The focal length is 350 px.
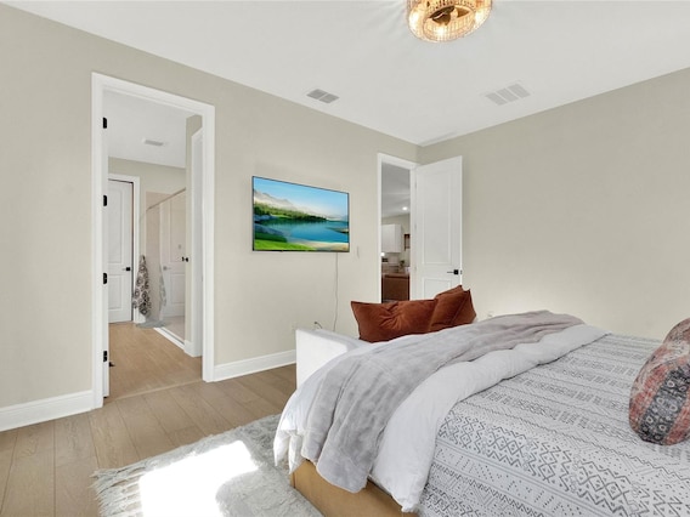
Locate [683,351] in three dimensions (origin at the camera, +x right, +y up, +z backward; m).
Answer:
(1.03, -0.28, -1.02)

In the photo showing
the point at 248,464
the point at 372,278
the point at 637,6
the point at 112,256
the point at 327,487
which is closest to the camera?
the point at 327,487

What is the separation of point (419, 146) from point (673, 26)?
9.59 feet

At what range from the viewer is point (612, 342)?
199 cm

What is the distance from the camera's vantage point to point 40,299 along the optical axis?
2.46 metres

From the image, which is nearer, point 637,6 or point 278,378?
point 637,6

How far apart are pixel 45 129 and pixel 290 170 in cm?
193

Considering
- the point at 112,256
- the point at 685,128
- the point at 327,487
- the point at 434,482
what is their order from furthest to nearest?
the point at 112,256
the point at 685,128
the point at 327,487
the point at 434,482

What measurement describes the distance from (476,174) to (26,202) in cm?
434

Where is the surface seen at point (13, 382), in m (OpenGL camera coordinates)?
(-2.13, -0.80, -2.36)

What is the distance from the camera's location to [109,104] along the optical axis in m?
3.83

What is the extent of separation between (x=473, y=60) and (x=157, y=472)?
11.6ft

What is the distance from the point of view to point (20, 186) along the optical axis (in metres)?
2.40

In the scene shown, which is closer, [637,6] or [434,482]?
[434,482]

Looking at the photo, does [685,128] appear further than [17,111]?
Yes

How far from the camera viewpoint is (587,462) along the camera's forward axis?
83cm

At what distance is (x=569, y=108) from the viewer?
360 cm

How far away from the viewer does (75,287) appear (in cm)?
258

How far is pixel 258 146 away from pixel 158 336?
304 centimetres

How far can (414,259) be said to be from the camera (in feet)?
16.5

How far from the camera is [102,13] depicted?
2430 mm

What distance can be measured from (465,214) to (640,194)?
5.92ft

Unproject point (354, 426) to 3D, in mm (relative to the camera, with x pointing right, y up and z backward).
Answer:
(34, -575, -1200)
